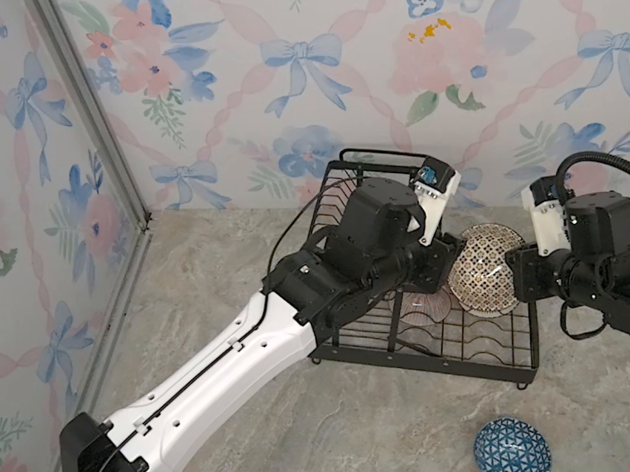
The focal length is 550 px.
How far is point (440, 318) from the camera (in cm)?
102.5
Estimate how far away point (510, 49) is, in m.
0.977
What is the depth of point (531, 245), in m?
0.672
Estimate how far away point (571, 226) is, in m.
0.577
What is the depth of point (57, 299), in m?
0.956
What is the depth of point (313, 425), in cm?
92.4
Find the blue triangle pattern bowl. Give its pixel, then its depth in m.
(511, 453), 0.885 m
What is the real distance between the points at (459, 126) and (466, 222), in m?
0.220
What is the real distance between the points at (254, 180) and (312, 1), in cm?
40.8
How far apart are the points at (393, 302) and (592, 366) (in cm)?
42.4
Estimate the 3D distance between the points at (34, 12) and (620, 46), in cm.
97.7
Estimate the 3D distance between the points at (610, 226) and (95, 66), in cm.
91.3
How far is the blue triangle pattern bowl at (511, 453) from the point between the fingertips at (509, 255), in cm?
33.5
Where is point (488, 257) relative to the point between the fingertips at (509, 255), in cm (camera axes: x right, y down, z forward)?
-2.9, 0.2, 0.7
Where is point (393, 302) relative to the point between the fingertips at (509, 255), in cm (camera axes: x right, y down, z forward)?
-16.0, 6.9, 5.2
